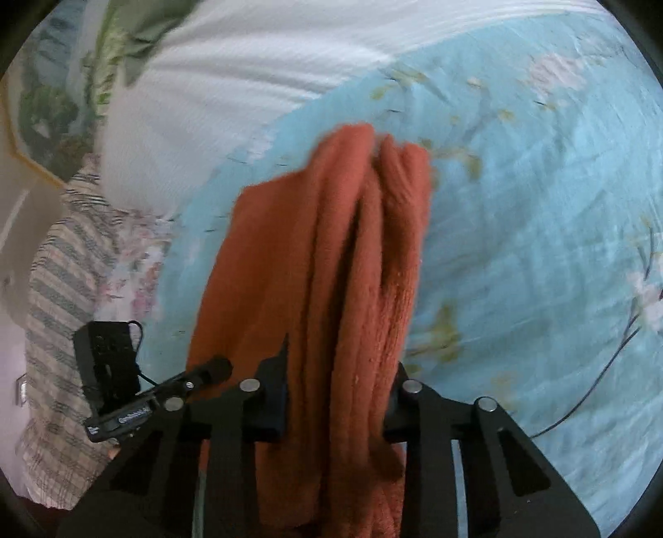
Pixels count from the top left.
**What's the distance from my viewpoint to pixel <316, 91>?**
The z-distance from the camera to pixel <316, 91> is 30.8cm.

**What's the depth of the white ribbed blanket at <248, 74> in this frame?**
The picture puts the white ribbed blanket at <248, 74> at a depth of 28.4cm.

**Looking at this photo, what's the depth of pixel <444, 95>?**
The distance between the lens and pixel <444, 95> is 16.4cm.

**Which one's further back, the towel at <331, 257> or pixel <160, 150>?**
Of the towel at <331, 257> and pixel <160, 150>, the more distant from the viewpoint is pixel <160, 150>.

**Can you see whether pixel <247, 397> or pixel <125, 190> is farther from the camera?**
For pixel <247, 397> versus pixel <125, 190>, the deeper object is pixel <125, 190>.

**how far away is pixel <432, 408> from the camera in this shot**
From where the picture was taken, pixel <432, 408> is about 6.7cm away.

